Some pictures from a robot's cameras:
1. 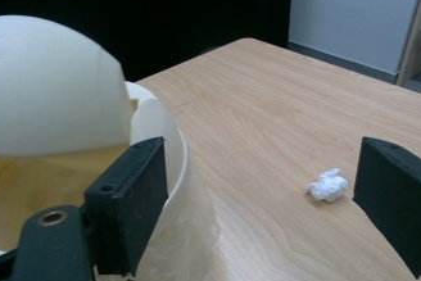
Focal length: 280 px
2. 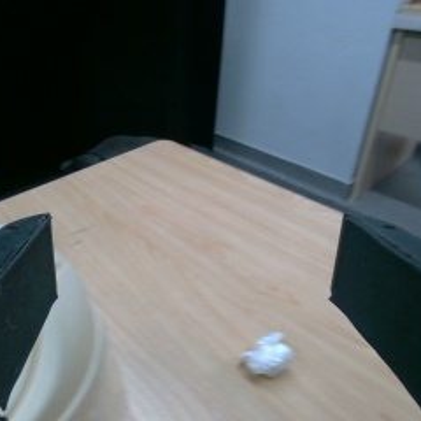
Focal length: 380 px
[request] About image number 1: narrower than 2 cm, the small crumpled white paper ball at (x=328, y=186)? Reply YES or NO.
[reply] NO
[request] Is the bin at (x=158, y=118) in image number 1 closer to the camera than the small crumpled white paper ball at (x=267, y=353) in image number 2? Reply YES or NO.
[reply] YES
